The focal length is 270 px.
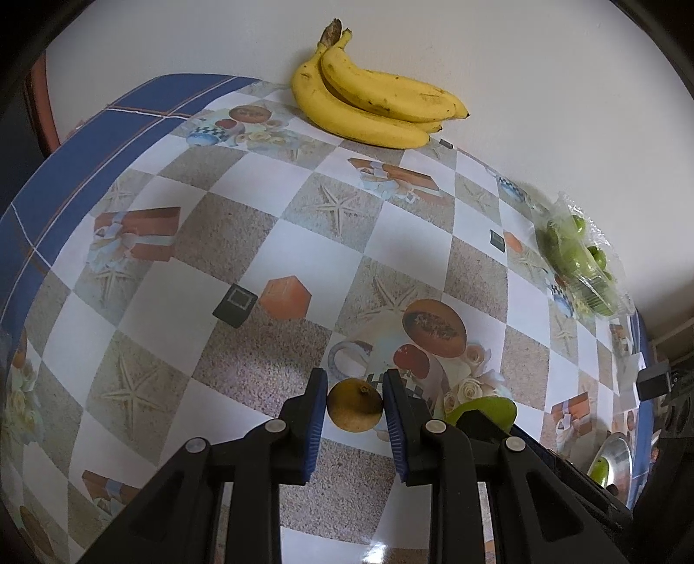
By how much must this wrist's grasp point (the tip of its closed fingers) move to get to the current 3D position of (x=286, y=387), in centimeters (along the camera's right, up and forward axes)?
(-3.6, -1.1, 1.2)

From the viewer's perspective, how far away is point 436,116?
22.6 centimetres

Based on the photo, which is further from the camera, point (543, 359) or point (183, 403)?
point (543, 359)

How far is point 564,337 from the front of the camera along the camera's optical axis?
219 mm

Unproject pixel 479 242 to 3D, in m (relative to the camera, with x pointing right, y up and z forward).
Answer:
(0.121, 0.060, 0.229)

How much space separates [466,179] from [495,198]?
45 millimetres

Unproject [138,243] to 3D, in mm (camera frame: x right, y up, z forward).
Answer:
(-157, 46, 146)

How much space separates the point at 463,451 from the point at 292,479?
0.052m

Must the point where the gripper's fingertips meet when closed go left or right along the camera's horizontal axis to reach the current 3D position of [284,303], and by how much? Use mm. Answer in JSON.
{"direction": "left", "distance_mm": 41}

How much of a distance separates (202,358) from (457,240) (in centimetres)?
22.0

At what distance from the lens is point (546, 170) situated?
0.924 ft

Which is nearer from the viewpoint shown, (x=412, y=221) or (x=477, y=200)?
(x=412, y=221)

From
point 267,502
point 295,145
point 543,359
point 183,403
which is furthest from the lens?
point 295,145

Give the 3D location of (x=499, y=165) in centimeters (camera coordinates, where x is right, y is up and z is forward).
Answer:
(21.8, 20.7, 31.2)

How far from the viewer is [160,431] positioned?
111mm

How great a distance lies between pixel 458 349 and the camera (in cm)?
18.0

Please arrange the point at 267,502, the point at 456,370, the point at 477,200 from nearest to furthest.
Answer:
the point at 267,502 < the point at 456,370 < the point at 477,200

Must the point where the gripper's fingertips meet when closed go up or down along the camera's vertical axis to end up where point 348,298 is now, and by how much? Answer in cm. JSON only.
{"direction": "up", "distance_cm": 3.9}

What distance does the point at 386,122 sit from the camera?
0.230 meters

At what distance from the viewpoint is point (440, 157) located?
284 millimetres

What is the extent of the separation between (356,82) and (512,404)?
0.308 m

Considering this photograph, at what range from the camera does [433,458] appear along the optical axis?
0.231 ft

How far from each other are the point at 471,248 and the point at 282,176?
0.585ft

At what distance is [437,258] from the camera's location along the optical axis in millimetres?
206

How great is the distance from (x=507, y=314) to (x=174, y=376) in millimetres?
253

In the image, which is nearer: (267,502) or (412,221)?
(267,502)

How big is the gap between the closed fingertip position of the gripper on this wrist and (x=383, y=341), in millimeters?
44
